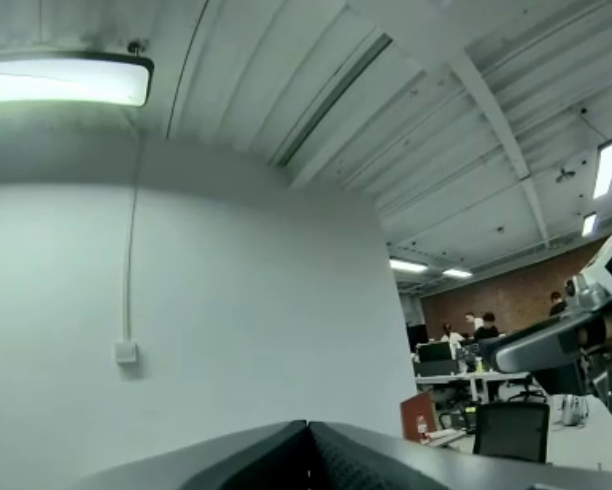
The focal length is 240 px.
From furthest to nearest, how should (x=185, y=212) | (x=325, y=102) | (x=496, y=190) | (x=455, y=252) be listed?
(x=455, y=252) → (x=496, y=190) → (x=325, y=102) → (x=185, y=212)

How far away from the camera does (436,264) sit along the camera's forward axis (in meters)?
4.395

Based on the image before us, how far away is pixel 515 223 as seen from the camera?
3.363 metres

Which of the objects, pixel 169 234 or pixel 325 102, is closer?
pixel 169 234

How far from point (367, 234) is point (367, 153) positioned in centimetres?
70.8

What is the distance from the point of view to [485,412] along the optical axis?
113.5 centimetres

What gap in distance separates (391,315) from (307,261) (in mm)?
920

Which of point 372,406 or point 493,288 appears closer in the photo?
point 372,406

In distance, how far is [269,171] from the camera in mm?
1846

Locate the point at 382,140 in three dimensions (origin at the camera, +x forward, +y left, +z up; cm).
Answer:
(189.9, -60.1, 85.7)

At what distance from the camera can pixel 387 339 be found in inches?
69.74

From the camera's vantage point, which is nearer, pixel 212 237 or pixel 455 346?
pixel 212 237

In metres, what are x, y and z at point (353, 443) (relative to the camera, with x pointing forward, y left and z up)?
(0.071, -0.019, -0.075)

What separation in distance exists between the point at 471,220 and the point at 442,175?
4.576ft

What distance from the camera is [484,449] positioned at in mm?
982

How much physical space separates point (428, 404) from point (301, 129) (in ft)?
8.284

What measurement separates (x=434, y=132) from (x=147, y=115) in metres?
2.039

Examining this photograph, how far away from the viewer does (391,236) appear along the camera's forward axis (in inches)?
136.63

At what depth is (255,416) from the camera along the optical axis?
3.241 ft

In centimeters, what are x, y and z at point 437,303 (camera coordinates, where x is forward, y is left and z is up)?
(527.7, -322.8, -129.8)

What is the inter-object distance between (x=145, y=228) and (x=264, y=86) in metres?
1.039

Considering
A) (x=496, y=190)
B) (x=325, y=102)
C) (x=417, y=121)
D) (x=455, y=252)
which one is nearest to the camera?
(x=325, y=102)

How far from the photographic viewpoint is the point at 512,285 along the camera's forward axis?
4.505m
